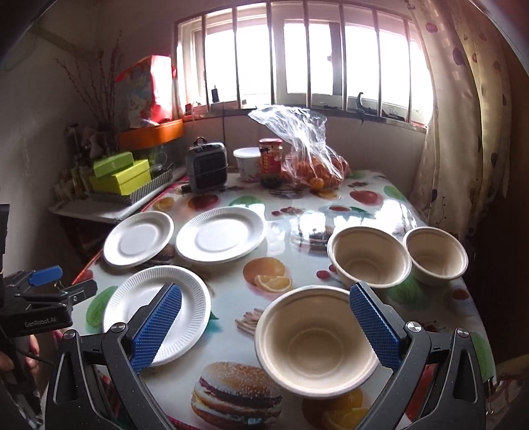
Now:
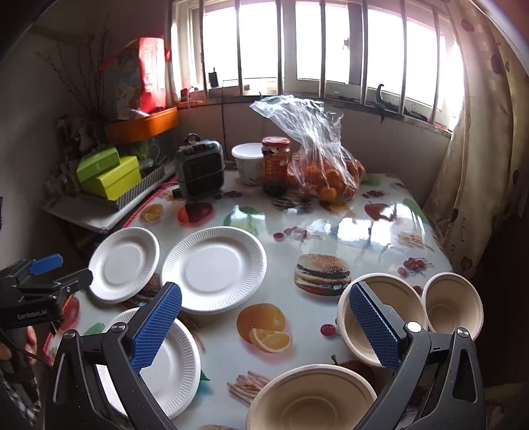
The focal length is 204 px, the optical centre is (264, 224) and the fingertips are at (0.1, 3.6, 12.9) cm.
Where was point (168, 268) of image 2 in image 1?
[182, 237]
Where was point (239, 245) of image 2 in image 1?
[243, 218]
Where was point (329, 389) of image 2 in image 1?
[329, 317]
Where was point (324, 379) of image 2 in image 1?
[322, 303]
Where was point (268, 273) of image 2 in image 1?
[268, 236]
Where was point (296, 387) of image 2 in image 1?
[298, 312]
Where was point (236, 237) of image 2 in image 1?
[241, 212]
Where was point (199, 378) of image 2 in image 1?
[208, 318]
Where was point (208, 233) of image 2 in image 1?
[216, 212]
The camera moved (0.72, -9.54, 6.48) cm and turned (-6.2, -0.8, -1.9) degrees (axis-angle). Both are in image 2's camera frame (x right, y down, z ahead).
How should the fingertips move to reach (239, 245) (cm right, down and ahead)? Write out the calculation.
In image 1: (243, 218)
Lens distortion: small
With the camera's turn undone = (243, 218) rotated by (6.2, 0.8, 1.9) degrees = (246, 195)
Disparity in y = 195 − 245 = -50 px
Pixels from centre = 195 − 224 = -29 px
Depth = (focal length × move down − pixels from centre × move ahead) / disparity = (204 × (-9.54) − (-29) × 6.48) / (-50) = (-1946.16 − (-187.92)) / (-50) = -1758.24 / (-50) = 35.2 cm
Right of the camera = (x − centre x) × depth / focal length = (239 − 264) × 35.2 / 204 = -4.3 cm
Down from the camera = (y − centre y) × depth / focal length = (245 − 224) × 35.2 / 204 = 3.6 cm
Offset = (right, down, depth) − fingertips = (-4.3, 3.6, 35.2) − (0.1, 3.6, 12.9) = (-4.4, 0.0, 22.3) cm
Between the fingers? no
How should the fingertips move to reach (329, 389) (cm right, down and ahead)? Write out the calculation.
In image 1: (329, 317)
Lens distortion: too large to triangulate
Depth by eye ≈ 16.3 cm
Right of the camera ≈ 7.3 cm
Down from the camera ≈ 18.4 cm
Offset = (right, down, depth) − fingertips = (7.3, 18.4, 16.3) − (0.1, 3.6, 12.9) = (7.2, 14.8, 3.4) cm
Between the fingers? no
